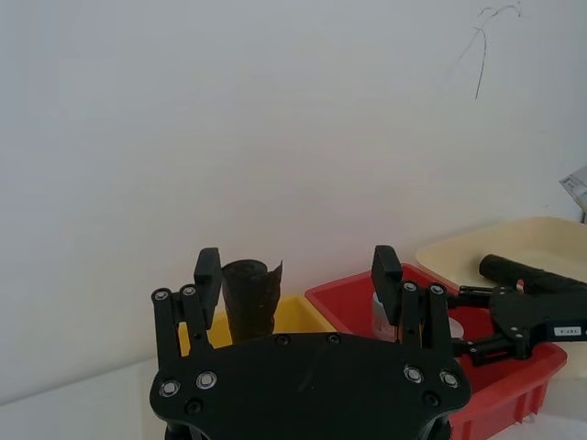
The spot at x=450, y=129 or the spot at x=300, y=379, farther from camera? The spot at x=450, y=129
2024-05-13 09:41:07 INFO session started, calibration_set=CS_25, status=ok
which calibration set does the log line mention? the log line gives the calibration set as CS_25.
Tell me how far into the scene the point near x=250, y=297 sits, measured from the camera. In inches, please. 13.5 inches
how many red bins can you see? just one
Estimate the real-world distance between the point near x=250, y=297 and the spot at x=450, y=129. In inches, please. 18.5 inches
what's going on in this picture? a black two-fingered gripper is in front of a yellow bin and a red bin by a plain white wall, with a dark roll-like object near its left finger and another black gripper on the right.
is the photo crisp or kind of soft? a bit soft and grainy
